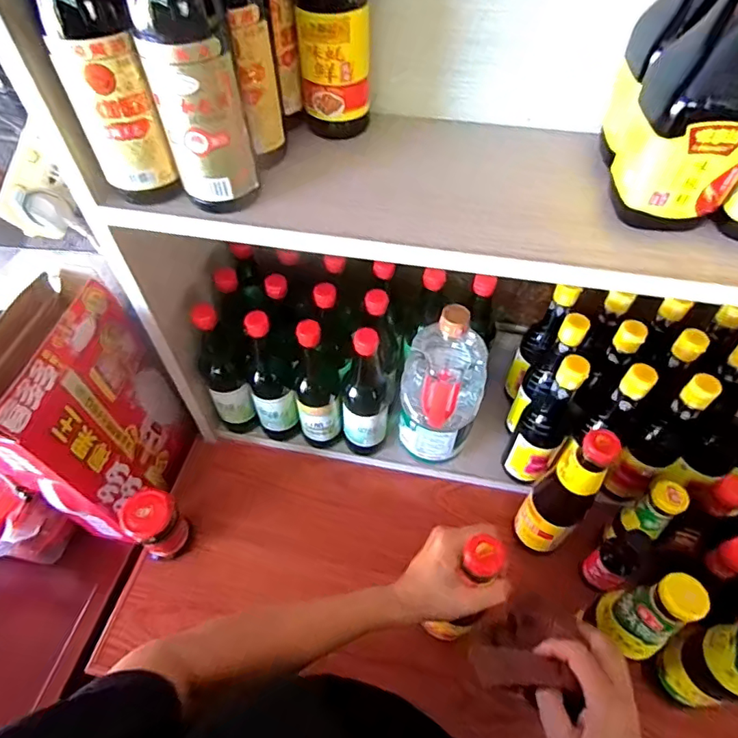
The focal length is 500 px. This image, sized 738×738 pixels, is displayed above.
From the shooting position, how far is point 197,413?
78.0cm

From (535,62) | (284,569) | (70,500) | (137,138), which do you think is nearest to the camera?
(137,138)

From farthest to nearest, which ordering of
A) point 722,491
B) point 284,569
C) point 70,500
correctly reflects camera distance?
point 284,569 → point 70,500 → point 722,491

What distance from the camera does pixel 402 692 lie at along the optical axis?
2.145ft

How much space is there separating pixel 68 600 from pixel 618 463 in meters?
0.903

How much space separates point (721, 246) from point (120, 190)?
545mm

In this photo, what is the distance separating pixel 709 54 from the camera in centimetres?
34.8

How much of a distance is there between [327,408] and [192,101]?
0.434 m

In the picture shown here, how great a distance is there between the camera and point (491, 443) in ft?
2.854

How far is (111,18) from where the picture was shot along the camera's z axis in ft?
1.193

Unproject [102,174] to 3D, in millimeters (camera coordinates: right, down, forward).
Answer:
(-241, -176, 449)

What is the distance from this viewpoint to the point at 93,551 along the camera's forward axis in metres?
0.848

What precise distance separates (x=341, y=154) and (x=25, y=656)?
0.918 metres

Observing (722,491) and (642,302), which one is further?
(642,302)

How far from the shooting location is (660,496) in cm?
58.6

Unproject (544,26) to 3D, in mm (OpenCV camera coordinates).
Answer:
(164, -320, 463)

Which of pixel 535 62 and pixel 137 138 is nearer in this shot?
pixel 137 138

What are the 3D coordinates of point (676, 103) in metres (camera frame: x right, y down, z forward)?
(0.226, -0.195, 0.365)

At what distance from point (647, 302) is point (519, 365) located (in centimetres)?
19.9

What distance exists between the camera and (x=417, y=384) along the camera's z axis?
66.9 centimetres

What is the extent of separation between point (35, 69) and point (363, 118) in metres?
0.301

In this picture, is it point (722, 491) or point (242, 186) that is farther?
point (722, 491)

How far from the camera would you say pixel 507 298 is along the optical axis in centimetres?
79.0
